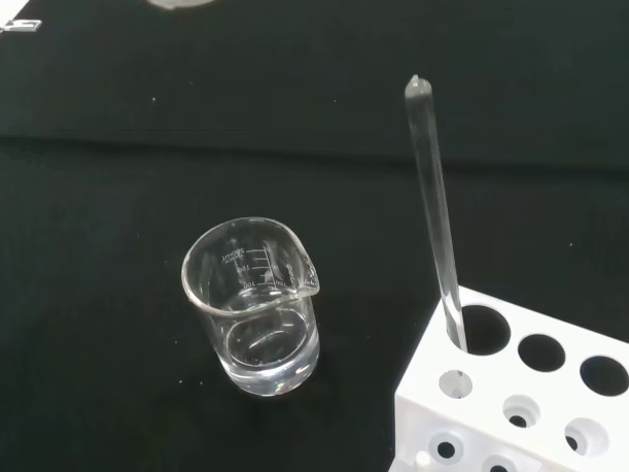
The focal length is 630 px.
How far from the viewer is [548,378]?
11.40 inches

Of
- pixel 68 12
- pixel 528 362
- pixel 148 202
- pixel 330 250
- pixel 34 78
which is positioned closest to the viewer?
pixel 528 362

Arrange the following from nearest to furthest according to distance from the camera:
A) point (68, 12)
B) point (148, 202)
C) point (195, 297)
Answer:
point (195, 297) → point (148, 202) → point (68, 12)

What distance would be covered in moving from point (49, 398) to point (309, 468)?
0.18 meters

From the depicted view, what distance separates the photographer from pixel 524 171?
0.49 meters

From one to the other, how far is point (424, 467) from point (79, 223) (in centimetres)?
34.4

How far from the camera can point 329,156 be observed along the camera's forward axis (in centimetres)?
52.8

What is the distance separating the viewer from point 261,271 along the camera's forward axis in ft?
1.30

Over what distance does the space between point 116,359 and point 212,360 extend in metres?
0.07

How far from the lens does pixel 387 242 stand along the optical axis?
462 millimetres

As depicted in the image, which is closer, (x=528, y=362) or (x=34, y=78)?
(x=528, y=362)

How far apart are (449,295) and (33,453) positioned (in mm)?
276

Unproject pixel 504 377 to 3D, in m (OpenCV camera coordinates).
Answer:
(0.088, 0.066, 0.292)

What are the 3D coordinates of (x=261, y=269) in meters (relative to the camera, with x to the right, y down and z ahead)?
(-0.033, 0.021, 0.393)

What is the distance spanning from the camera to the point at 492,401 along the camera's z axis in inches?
11.23

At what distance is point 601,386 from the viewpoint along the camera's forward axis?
28.7cm

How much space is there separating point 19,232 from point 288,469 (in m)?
0.30

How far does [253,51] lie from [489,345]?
0.43 m

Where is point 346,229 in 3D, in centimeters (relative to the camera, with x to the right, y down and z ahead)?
(2.4, -0.5, 47.5)

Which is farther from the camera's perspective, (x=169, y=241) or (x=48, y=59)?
(x=48, y=59)

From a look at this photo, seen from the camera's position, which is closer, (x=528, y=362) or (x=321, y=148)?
(x=528, y=362)

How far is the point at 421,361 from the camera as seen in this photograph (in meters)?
0.30

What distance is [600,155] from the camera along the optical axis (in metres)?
0.50
